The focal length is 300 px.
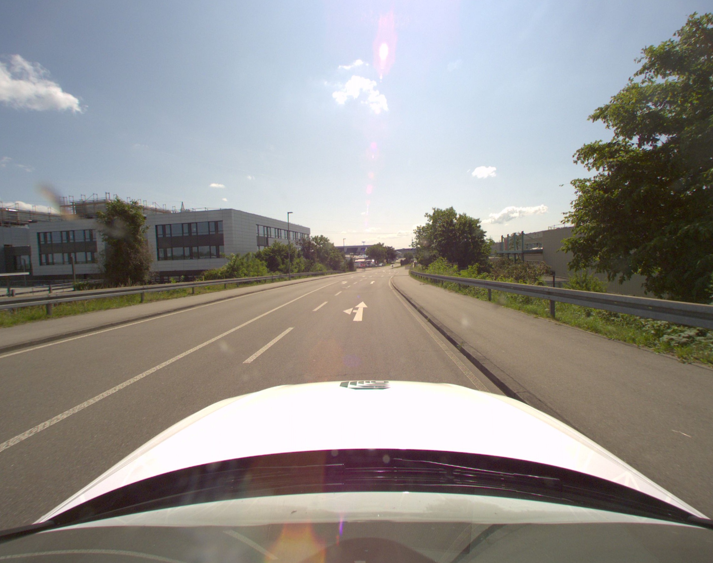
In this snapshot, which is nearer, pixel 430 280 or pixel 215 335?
pixel 215 335

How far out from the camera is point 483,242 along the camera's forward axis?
31289 millimetres

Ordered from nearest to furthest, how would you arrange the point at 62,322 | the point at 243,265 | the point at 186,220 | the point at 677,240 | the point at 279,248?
the point at 677,240
the point at 62,322
the point at 243,265
the point at 279,248
the point at 186,220

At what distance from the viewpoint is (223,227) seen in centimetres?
5255

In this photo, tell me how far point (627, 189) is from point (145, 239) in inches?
818

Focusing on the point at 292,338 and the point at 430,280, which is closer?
the point at 292,338

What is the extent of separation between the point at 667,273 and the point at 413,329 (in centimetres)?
536

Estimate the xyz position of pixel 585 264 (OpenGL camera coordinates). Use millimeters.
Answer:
(7174, 538, -9276)

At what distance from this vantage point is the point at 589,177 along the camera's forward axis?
8.54 metres

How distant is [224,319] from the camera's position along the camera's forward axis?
9250 mm

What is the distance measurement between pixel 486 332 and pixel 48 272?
8520 cm

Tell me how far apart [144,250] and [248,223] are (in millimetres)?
43993

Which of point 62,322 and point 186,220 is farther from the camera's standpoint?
point 186,220

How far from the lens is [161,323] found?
28.7ft

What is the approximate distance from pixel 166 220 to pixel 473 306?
200 feet

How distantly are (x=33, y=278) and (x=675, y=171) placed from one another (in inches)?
3750

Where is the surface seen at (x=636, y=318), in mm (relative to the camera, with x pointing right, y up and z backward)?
(5140, -670, -5478)

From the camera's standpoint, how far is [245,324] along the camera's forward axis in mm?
8342

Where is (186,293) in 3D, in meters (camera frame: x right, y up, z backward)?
(-9.75, -0.64, -17.30)

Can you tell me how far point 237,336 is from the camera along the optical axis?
21.9 ft

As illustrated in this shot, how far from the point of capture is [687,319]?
410cm

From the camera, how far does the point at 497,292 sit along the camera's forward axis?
39.1 ft

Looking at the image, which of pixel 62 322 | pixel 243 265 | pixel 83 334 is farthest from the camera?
pixel 243 265
